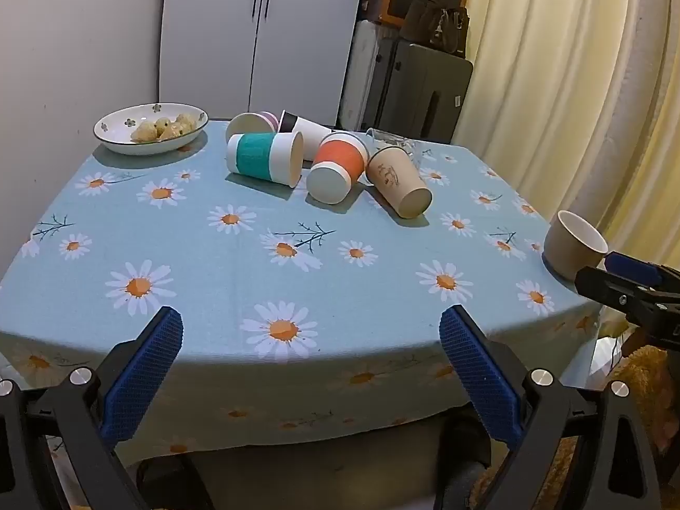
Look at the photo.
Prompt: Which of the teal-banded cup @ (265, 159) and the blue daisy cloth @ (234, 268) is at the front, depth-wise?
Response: The blue daisy cloth is nearer.

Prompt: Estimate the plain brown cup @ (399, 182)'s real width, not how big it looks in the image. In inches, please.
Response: It's about 2.3 inches across.

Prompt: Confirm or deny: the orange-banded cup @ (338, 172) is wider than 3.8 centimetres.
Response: Yes.

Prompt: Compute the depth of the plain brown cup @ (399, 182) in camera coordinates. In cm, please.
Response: Around 39.9 centimetres.

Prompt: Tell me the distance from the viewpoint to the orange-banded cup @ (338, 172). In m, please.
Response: I'd estimate 0.383 metres.

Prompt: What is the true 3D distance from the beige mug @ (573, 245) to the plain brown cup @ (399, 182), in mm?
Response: Around 261 millimetres.

